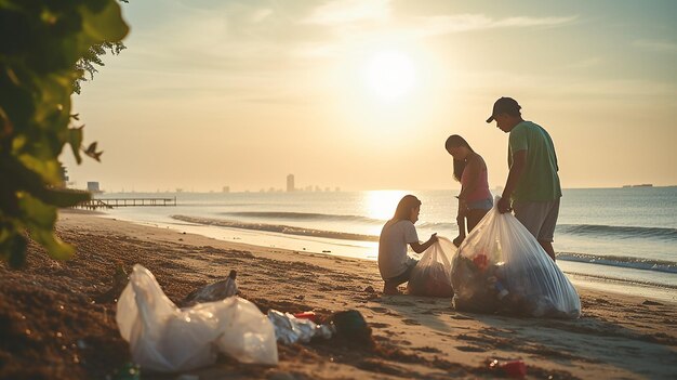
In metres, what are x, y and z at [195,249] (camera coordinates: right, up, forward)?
(-2.88, -1.20, 13.48)

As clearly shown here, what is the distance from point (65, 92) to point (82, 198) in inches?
19.1

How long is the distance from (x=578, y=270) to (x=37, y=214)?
1314cm

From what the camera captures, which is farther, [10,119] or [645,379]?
[645,379]

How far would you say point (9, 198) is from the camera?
2.82 metres

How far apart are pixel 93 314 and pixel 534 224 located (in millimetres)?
4439

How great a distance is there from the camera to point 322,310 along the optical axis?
595cm

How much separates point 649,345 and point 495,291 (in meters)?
1.37

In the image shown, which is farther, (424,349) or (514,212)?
(514,212)

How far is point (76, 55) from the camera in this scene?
2695 mm

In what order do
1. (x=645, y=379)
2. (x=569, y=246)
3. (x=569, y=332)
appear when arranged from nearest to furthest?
(x=645, y=379) → (x=569, y=332) → (x=569, y=246)

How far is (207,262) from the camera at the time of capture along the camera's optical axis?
10.6 metres

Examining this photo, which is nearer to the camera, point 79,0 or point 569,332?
point 79,0

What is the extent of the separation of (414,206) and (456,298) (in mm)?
1550

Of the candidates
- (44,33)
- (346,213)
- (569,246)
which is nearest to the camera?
(44,33)

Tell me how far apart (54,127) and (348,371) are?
1.99 m

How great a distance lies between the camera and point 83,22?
264cm

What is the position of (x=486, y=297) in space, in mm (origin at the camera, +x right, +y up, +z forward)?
(1364, -989, 6191)

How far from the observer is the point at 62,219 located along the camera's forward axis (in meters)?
29.3

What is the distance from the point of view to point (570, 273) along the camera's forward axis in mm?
13461

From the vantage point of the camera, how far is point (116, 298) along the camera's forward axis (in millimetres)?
5027

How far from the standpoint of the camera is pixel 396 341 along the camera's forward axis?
477cm

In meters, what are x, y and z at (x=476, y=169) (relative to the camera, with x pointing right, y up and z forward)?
(1.58, 0.24, 7.68)
